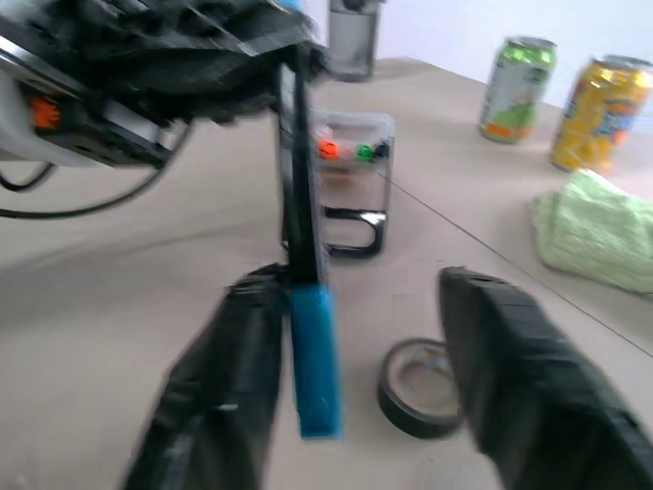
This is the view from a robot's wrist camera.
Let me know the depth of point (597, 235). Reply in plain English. From the viewpoint of this photo, point (597, 235) is 28 cm away.
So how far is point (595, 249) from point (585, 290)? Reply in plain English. Point (595, 249) and point (585, 290) sit about 3 cm from each other.
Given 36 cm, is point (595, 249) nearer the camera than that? Yes.
